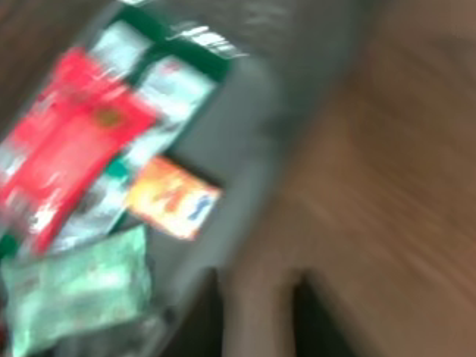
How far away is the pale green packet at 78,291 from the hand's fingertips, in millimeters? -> 375mm
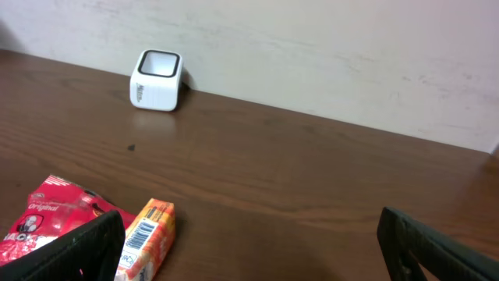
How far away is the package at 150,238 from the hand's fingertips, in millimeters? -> 147mm
